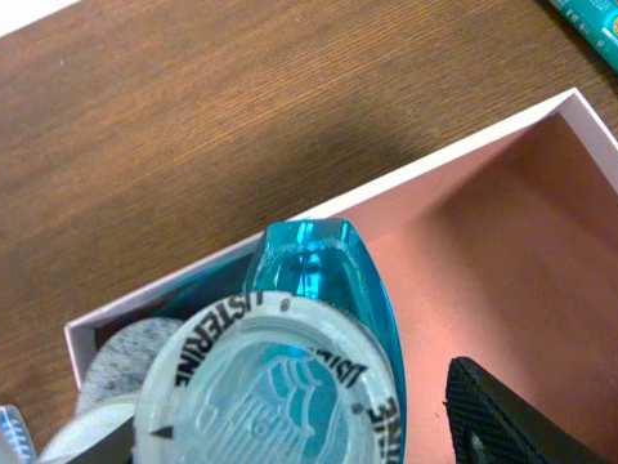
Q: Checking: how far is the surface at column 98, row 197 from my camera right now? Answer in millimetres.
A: 257 mm.
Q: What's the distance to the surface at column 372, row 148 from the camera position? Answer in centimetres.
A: 24.1 cm.
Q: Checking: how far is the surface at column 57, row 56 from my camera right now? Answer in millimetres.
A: 288 mm.
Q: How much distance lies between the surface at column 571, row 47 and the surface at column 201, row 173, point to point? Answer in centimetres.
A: 23.6 cm.
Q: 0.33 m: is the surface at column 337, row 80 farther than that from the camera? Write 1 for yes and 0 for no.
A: 0
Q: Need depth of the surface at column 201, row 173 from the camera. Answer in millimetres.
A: 252 mm.
